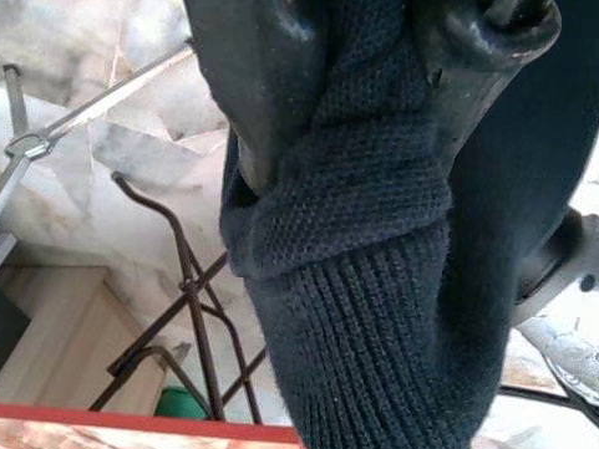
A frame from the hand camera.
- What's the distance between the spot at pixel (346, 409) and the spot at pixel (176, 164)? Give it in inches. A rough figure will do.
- 44 inches
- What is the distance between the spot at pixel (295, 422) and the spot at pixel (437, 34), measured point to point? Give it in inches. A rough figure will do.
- 2 inches
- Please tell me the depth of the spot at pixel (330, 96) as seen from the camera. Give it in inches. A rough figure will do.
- 2 inches
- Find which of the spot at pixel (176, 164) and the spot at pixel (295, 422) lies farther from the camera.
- the spot at pixel (176, 164)
